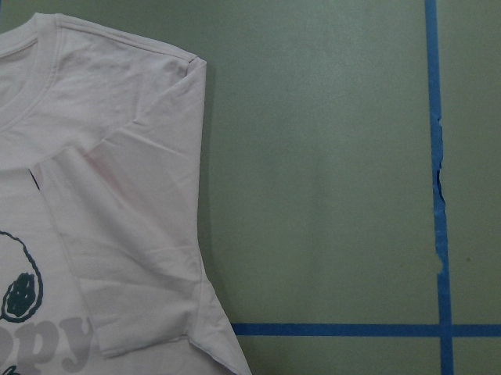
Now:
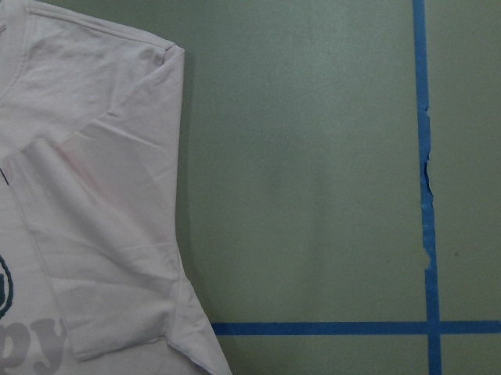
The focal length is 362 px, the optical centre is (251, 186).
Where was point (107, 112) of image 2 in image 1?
[133, 121]
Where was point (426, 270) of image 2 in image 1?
[438, 275]
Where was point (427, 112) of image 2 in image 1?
[439, 122]
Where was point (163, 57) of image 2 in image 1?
[186, 69]
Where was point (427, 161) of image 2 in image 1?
[439, 169]
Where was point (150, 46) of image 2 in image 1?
[174, 58]
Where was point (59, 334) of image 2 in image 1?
[86, 332]
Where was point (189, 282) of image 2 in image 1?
[210, 283]
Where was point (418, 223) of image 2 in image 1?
[431, 229]
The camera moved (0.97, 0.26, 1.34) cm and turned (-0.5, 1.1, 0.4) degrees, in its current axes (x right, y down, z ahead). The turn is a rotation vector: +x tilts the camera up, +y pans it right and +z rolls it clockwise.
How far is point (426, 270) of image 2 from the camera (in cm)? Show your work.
Same point in image 1: (438, 275)
Lens distortion: small
Without the rotation = (438, 275) rotated by (0.5, -1.1, -0.4) degrees = (430, 270)
Parallax in x = 430 − 426 = 4 px, too small to triangulate
Depth ≈ 28.7 cm
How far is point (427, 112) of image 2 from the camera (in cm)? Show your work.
Same point in image 1: (439, 122)
Lens distortion: small
Without the rotation = (439, 122) rotated by (0.5, -1.1, -0.4) degrees = (430, 118)
Parallax in y = 118 − 112 = 6 px, too small to triangulate
Depth ≈ 30.0 cm
